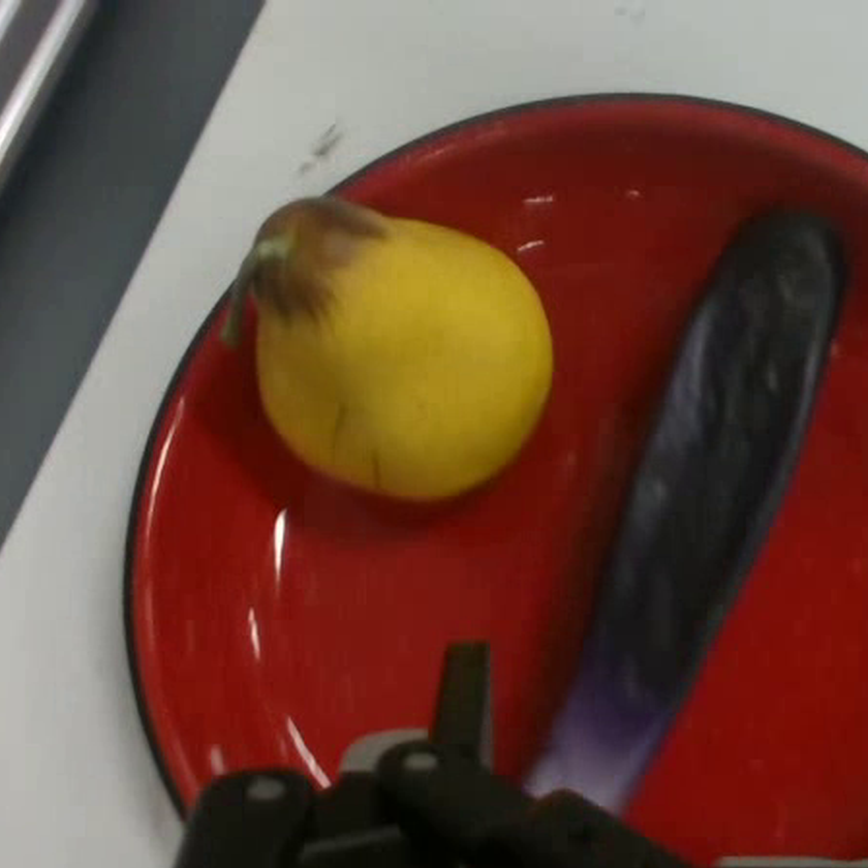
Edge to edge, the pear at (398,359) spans 8.4 centimetres.
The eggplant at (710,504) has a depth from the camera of 29.9 centimetres.
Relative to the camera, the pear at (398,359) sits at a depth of 28.2 centimetres.
